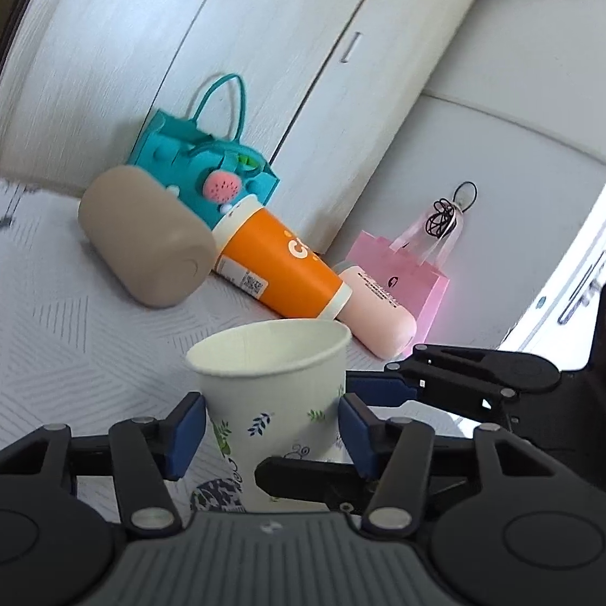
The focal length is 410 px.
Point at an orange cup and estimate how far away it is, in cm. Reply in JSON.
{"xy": [264, 259], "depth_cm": 36.0}
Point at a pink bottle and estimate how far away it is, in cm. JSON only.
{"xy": [373, 316], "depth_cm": 41.7}
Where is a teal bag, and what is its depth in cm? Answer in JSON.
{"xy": [171, 149], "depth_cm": 68.7}
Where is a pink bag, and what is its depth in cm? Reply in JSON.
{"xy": [406, 266], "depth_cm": 96.4}
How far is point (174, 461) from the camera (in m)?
0.11
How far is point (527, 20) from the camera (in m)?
0.76
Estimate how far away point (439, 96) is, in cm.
103.6
